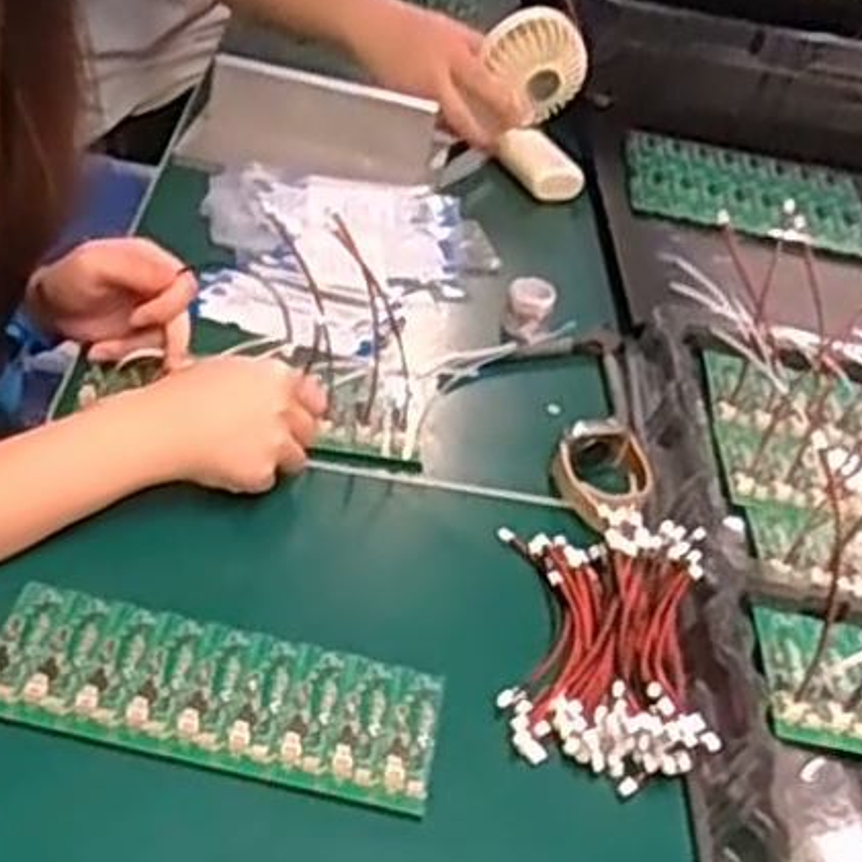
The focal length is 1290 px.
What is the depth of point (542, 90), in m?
1.009
